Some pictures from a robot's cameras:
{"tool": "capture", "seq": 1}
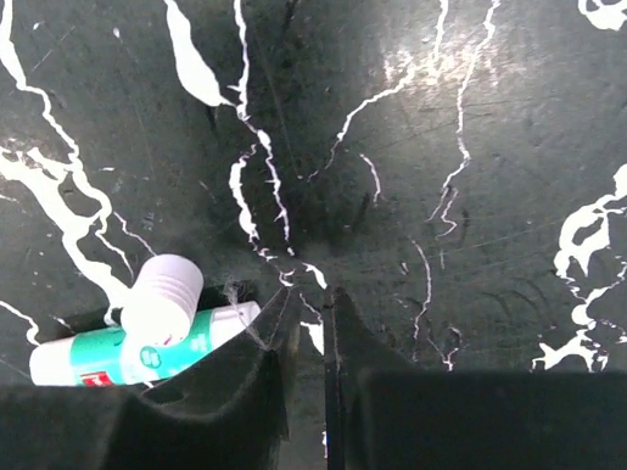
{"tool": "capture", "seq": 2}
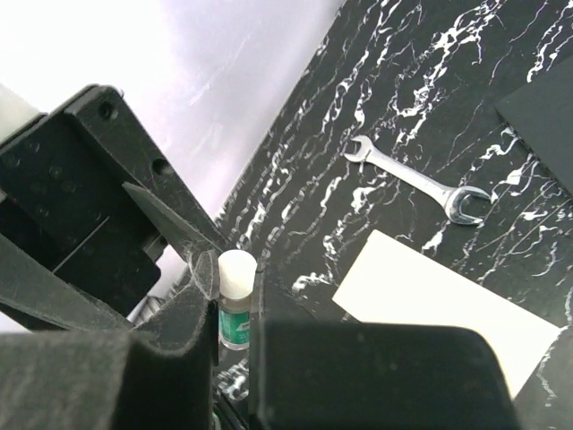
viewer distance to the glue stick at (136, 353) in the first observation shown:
0.166 m
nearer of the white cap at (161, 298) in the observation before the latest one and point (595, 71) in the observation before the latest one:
Point (595, 71) in the observation before the latest one
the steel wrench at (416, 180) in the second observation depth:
0.509 m
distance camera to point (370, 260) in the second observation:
0.510 m
